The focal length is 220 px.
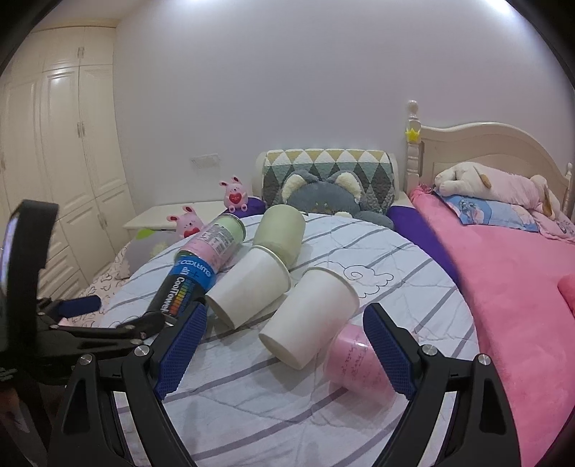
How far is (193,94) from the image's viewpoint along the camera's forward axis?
1.112 meters

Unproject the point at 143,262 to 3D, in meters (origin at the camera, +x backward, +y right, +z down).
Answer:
(-1.023, -0.757, 0.085)

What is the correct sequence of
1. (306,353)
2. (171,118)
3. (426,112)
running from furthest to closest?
(171,118) → (426,112) → (306,353)

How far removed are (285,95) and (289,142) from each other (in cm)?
28.5

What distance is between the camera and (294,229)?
33.6 cm

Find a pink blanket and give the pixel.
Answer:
[503,280]

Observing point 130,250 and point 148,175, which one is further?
point 148,175

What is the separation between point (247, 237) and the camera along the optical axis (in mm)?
431

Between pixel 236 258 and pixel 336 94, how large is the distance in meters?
1.066

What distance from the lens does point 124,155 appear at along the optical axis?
1.489 metres

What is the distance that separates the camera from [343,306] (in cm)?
19.7

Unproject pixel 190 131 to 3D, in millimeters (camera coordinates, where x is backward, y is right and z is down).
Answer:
(-1260, -631, -775)

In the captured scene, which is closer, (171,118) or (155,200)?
(171,118)

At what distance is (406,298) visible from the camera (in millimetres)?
249

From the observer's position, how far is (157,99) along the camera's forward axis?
1.170m

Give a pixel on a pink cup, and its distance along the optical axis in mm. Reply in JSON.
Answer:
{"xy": [355, 359], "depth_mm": 143}

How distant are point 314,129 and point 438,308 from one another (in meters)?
1.123

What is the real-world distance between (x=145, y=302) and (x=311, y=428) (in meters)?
0.282

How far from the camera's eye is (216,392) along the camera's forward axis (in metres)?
0.169
